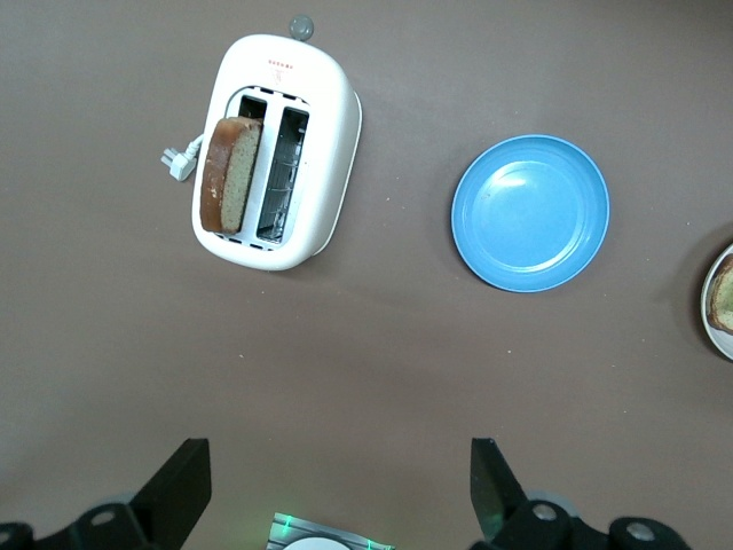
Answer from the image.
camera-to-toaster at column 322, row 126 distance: 41.7 centimeters
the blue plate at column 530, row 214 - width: 19.8 centimeters
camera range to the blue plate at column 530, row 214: 57.3 centimeters
